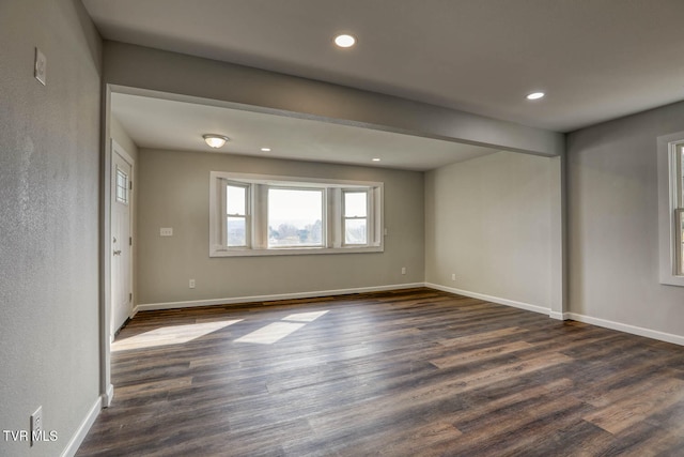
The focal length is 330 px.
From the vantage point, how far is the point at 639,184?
3.62 metres

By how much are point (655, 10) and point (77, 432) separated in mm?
3994

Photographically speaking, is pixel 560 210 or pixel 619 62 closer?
pixel 619 62

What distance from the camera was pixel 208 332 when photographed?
383 cm

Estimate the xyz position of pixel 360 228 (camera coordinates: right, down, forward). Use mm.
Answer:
(368, 0, 6527)

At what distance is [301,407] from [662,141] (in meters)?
4.33

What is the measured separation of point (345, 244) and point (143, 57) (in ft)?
15.0

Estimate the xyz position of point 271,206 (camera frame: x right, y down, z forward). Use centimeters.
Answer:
(-124, -40, 587)

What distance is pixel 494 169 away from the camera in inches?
213

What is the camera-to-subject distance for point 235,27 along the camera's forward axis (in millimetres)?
2062

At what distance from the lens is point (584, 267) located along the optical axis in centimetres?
418

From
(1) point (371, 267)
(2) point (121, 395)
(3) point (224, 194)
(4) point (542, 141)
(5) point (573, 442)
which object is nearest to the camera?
(5) point (573, 442)

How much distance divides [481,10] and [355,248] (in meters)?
4.66

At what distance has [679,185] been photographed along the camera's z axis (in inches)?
134

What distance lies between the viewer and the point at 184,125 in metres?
3.82

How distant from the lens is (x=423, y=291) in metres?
6.38

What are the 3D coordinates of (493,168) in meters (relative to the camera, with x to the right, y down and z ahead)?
(2.47, -0.98, 5.42)

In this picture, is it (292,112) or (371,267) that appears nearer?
(292,112)

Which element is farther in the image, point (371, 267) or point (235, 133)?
point (371, 267)

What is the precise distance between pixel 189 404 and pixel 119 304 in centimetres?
233

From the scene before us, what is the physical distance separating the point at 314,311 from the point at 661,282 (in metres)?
4.03

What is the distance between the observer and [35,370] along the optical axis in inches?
54.6

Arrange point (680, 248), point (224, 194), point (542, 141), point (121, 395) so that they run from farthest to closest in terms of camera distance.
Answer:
point (224, 194)
point (542, 141)
point (680, 248)
point (121, 395)
